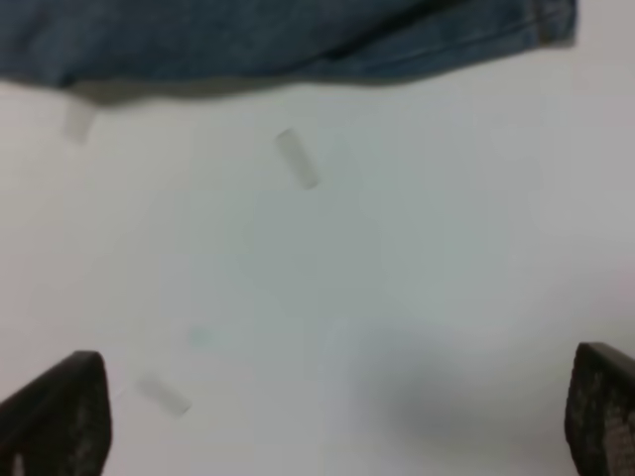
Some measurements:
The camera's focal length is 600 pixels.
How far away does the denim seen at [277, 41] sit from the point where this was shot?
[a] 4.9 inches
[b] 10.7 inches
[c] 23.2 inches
b
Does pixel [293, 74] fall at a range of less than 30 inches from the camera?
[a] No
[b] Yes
b
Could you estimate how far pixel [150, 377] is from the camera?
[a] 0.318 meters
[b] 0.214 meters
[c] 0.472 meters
a
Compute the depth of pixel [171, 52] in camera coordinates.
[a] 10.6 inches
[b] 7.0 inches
a
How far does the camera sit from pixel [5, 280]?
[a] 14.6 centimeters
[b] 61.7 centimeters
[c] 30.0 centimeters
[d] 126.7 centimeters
c
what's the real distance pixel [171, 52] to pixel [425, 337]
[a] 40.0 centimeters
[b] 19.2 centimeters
b
